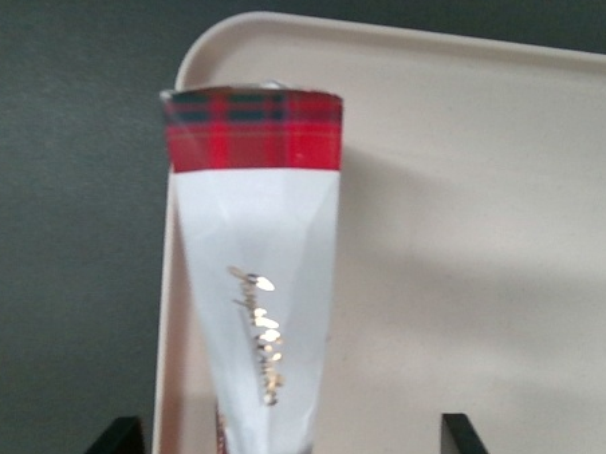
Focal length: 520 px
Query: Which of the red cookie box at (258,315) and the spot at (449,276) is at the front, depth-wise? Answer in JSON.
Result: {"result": "red cookie box at (258,315)"}
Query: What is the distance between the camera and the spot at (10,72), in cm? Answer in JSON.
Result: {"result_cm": 21.5}
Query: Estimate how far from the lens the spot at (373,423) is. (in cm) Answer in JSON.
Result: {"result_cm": 22.2}
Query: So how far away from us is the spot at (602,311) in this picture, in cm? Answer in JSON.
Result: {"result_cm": 22.2}
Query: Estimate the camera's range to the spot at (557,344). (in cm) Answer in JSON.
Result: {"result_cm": 22.2}
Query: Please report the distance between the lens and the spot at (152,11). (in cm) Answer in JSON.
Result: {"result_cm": 21.4}
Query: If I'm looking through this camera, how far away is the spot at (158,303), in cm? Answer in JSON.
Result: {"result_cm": 22.2}
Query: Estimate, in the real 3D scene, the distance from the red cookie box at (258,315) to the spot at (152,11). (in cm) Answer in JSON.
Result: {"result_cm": 15.0}
